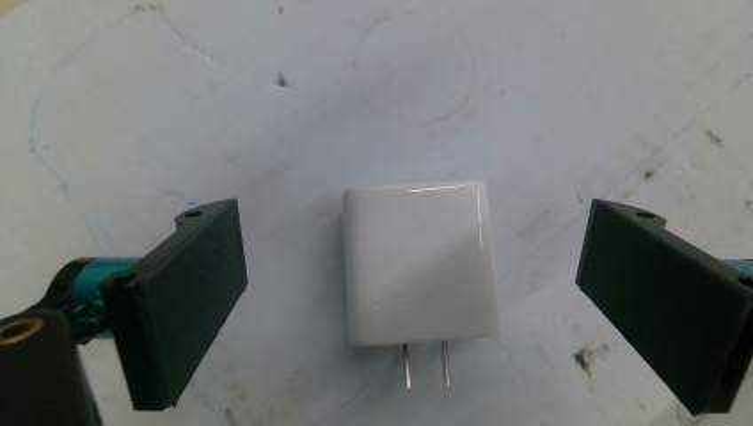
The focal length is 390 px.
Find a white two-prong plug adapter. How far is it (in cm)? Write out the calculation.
Position in the image: (418, 261)
Endpoints: (347, 288), (494, 280)
Apparent span = √((494 - 347)² + (288 - 280)²) = 147 px
Actual span ≈ 4.4 cm
Depth = focal length · actual span / apparent span = 390 · 4.4 / 147 = 11.7 cm
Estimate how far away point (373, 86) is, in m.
0.155
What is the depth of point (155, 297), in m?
0.067
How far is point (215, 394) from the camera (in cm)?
13.4
